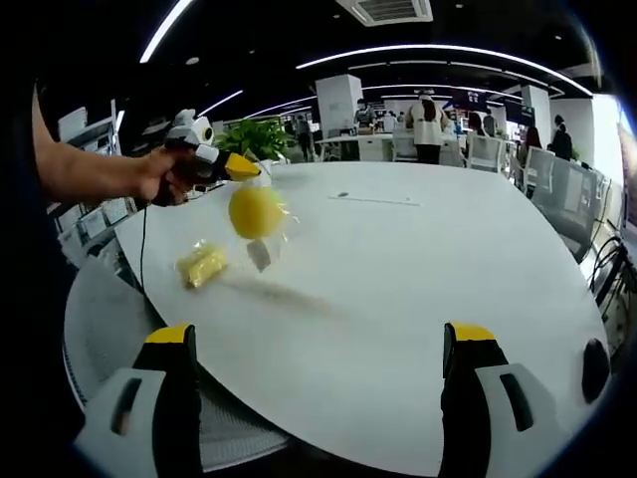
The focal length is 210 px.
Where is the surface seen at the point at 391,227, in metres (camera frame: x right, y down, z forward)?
(0.158, -0.017, 0.447)

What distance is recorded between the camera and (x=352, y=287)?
30.9 cm

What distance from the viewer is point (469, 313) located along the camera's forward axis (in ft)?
0.71

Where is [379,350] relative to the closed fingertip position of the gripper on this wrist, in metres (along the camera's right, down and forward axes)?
(0.057, 0.077, 0.082)

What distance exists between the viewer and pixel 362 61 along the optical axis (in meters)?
3.80

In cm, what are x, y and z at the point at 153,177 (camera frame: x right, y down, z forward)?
(-25.6, -8.8, 23.9)

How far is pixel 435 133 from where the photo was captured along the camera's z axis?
2117mm

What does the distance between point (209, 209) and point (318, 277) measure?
2.181 feet

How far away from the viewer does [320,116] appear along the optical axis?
5.46m

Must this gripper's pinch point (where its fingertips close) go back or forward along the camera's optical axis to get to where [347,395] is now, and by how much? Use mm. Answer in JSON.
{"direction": "forward", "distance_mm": 38}

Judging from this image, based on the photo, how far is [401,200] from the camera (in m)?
0.57

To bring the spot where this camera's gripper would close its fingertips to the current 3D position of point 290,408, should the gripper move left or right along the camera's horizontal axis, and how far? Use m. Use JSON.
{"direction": "left", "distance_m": 0.042}

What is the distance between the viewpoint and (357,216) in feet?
1.70

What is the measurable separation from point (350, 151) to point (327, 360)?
4049 mm

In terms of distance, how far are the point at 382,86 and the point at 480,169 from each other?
5.06 meters

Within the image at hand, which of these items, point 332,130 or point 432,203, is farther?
point 332,130

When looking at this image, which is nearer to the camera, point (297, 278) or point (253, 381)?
point (253, 381)

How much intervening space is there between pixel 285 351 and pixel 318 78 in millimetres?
6505

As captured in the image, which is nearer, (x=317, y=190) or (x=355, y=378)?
(x=355, y=378)

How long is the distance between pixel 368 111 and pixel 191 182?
15.026 ft

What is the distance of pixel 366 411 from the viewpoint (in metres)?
0.15

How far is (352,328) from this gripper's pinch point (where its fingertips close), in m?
0.14

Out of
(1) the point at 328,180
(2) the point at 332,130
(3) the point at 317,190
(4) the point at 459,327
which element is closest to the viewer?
(4) the point at 459,327

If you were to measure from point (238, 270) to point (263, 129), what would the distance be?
66.0 centimetres

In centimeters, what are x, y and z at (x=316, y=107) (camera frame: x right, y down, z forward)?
(-13.1, -396.1, 563.2)

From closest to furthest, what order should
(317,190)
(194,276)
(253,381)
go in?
(253,381) → (194,276) → (317,190)

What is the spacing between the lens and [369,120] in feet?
12.83
